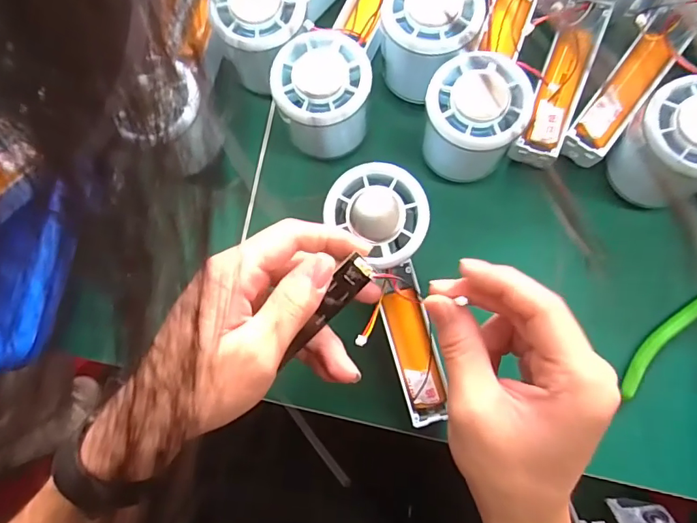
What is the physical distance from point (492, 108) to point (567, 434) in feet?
0.56

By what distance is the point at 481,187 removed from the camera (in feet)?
1.09

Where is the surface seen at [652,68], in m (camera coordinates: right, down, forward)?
(0.181, -0.114, 0.296)

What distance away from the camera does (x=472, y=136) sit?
274 mm

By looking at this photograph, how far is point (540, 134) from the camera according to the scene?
0.986ft

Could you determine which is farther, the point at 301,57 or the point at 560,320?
the point at 301,57

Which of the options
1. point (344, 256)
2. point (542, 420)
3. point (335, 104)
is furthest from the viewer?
point (335, 104)

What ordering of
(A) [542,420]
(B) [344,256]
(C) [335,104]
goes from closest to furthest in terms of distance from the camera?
(A) [542,420] < (B) [344,256] < (C) [335,104]

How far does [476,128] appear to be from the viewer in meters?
0.27

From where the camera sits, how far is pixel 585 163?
31.9 cm

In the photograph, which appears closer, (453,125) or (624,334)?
(453,125)

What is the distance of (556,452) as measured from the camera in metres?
0.21

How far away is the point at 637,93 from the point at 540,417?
21.0 cm

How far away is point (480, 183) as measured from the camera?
1.093 ft

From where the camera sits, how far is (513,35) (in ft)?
1.00

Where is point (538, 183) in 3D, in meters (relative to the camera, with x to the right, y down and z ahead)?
(0.127, -0.052, 0.330)

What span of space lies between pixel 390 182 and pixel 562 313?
11.4 cm

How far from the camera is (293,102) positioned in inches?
11.52

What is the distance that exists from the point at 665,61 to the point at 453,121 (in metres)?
0.14

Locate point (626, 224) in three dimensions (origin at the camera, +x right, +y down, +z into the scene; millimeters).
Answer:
(180, -24, 319)

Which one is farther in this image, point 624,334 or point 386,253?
point 624,334

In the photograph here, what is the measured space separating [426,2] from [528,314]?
186 millimetres

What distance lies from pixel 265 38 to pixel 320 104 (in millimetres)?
53
